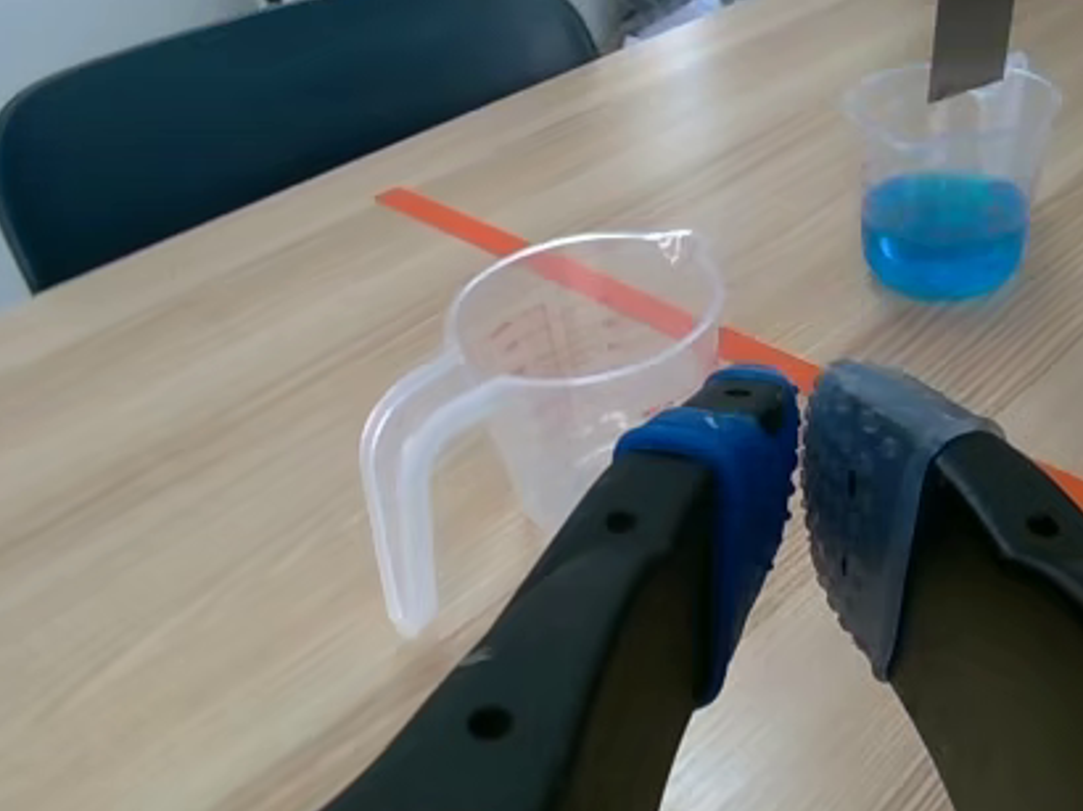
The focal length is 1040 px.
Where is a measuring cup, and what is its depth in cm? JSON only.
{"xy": [952, 167], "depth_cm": 43.6}
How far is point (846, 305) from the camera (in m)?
0.491
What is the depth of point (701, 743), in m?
0.302
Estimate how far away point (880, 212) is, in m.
0.465
